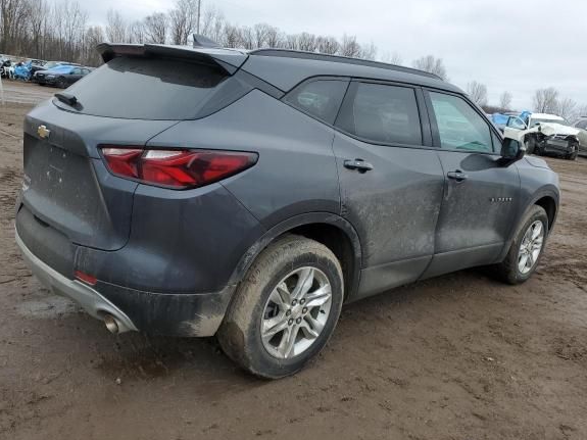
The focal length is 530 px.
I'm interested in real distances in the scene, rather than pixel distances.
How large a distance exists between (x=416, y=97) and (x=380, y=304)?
164 cm

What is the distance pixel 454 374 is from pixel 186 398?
1654 millimetres

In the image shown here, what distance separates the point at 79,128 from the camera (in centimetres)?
266

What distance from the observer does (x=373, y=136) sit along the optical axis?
3.31m

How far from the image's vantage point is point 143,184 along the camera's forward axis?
8.01 ft

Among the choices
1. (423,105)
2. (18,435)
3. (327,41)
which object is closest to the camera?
(18,435)

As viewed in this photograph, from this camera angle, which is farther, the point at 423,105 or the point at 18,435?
the point at 423,105

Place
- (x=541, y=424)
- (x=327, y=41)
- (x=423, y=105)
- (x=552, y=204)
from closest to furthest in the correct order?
(x=541, y=424)
(x=423, y=105)
(x=552, y=204)
(x=327, y=41)

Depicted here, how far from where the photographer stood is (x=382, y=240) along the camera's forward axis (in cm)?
337

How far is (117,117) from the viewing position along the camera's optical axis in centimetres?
267

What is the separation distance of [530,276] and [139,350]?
3.91m

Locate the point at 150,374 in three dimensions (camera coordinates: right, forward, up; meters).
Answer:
(-0.81, 3.03, -0.88)

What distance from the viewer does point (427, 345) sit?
3.69 meters

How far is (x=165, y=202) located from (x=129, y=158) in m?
0.27

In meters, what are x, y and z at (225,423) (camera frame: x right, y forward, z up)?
(-0.34, 2.68, -1.02)

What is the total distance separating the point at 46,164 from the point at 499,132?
3.49 metres

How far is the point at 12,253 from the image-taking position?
4.63 metres

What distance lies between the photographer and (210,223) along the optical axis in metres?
2.49

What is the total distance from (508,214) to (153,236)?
10.6 ft

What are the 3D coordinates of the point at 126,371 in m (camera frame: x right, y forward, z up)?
(-0.95, 3.03, -0.86)

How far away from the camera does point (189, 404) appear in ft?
9.18

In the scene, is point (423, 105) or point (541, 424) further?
point (423, 105)

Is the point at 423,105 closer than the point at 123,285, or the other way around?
the point at 123,285
